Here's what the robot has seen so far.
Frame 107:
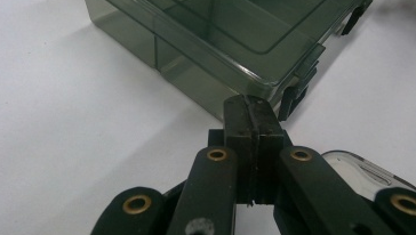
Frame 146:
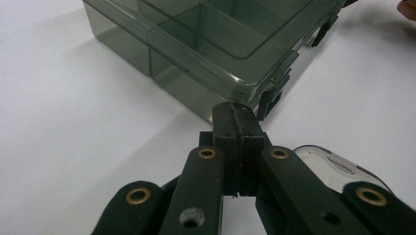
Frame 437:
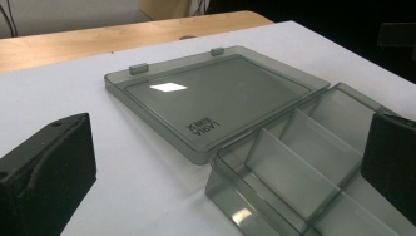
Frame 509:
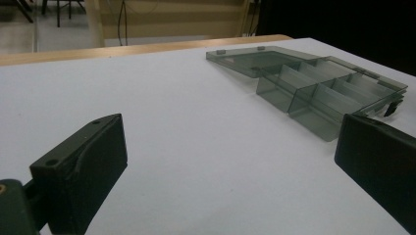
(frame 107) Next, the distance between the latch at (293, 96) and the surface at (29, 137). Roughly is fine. Somewhere around 12cm.
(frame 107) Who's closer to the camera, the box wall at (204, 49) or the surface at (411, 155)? The box wall at (204, 49) is closer.
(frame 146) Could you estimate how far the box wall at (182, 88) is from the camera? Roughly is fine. Roughly 13cm.
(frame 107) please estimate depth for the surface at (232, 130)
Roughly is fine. Its depth is about 8cm.
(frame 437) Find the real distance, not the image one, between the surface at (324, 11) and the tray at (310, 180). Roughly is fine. Around 94cm, point to point.
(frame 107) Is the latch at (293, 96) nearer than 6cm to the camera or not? no
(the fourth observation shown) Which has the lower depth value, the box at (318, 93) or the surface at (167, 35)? It looks like the box at (318, 93) is nearer.
